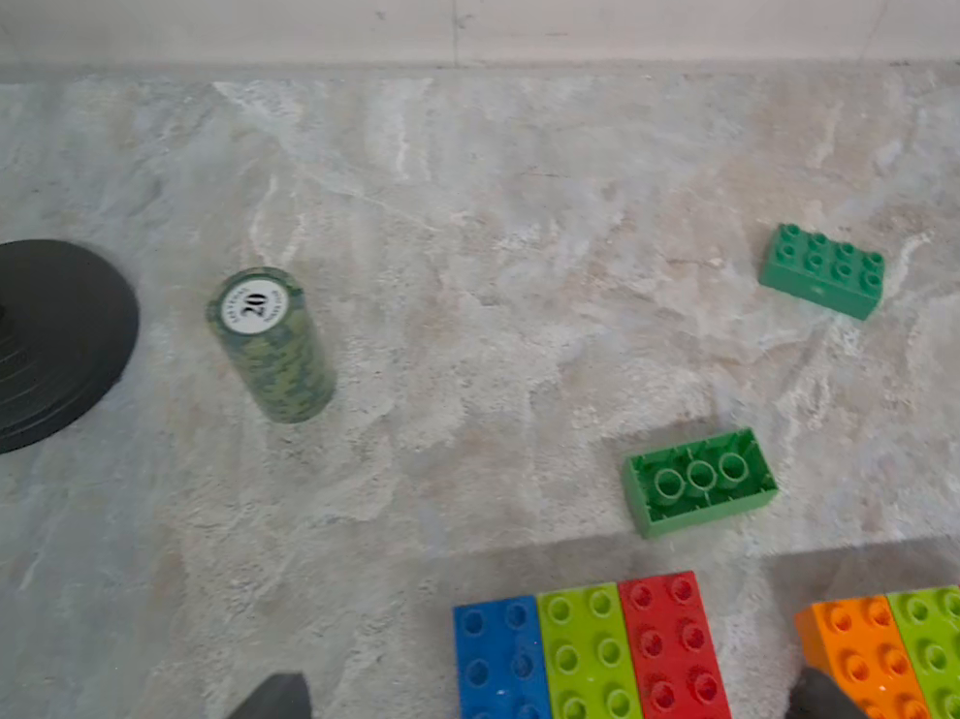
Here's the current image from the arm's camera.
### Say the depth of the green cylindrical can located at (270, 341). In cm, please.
26.5

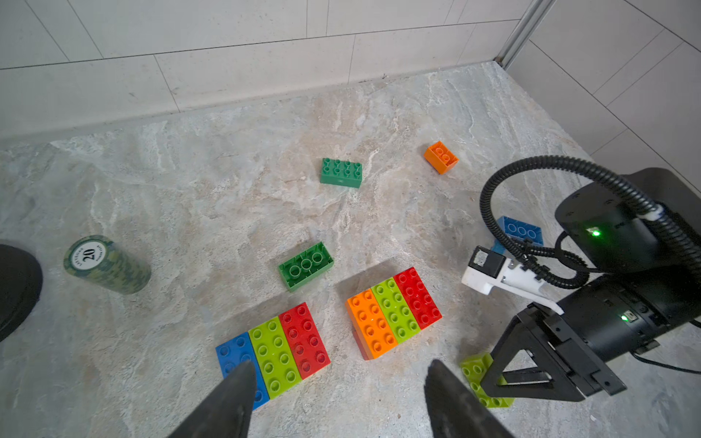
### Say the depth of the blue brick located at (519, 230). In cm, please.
37.7

